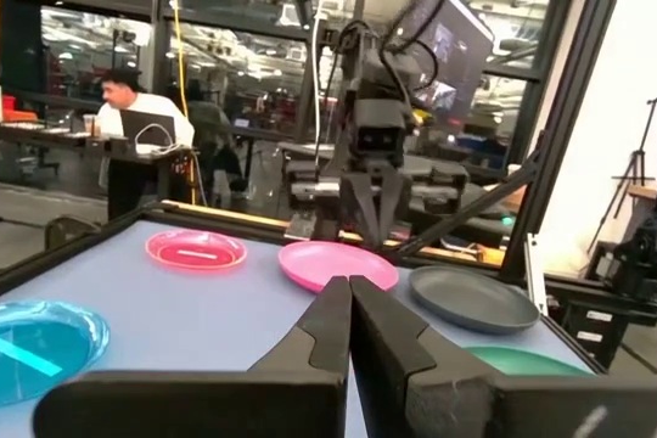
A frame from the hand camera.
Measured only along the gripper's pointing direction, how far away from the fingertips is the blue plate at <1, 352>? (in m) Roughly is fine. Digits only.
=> 0.20
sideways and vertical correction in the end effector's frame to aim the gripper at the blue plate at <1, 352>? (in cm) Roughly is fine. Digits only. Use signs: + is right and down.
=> -29, 18
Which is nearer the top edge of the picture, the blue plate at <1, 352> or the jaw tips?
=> the jaw tips
